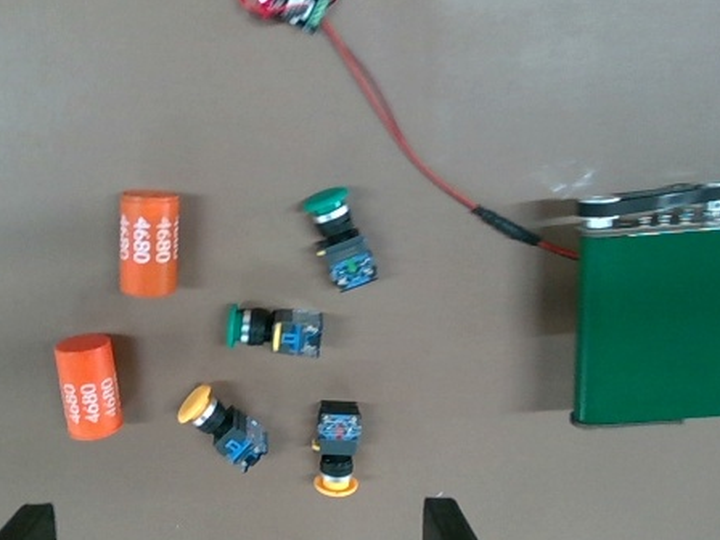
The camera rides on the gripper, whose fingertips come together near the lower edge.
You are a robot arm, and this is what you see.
State the lateral offset of the orange cylinder near x=87, y=388 with respect to the gripper tips. No need to be exact.
Left by 6 inches
From the fingertips, how far forward (along the gripper axis) is the orange cylinder near x=87, y=388? No need to be exact.
Roughly 14 inches
